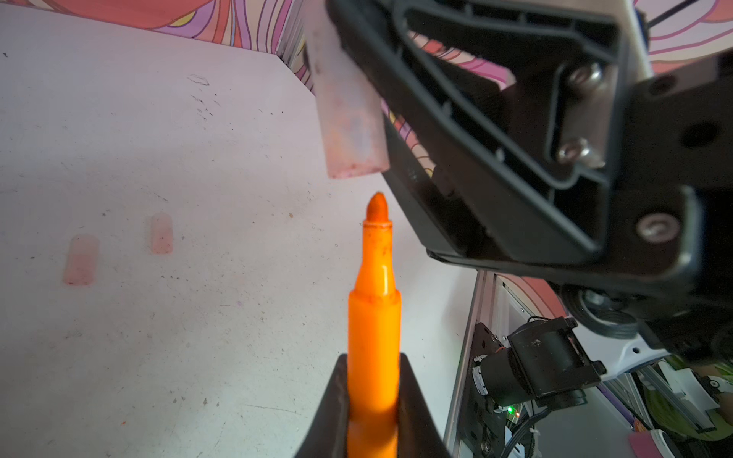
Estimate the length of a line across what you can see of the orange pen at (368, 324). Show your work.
True size: about 1.4 cm
Endpoints: (348, 324), (399, 326)
Apparent size = sqrt((399 - 348)^2 + (326 - 324)^2) = 51 px
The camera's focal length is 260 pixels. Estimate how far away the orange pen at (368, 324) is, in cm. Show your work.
Distance from the camera = focal length * true size / apparent size = 260 * 1.4 / 51 = 7.1 cm
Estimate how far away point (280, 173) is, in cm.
40.3
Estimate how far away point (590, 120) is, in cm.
6.8
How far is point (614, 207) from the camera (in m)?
0.063
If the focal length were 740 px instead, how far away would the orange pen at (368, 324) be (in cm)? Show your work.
Distance from the camera = focal length * true size / apparent size = 740 * 1.4 / 51 = 20.3 cm
